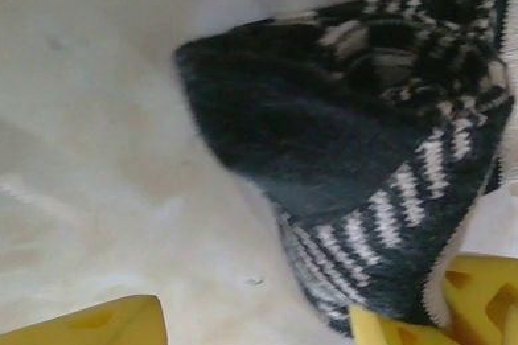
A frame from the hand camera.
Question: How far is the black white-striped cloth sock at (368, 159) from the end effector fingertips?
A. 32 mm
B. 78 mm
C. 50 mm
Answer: A.

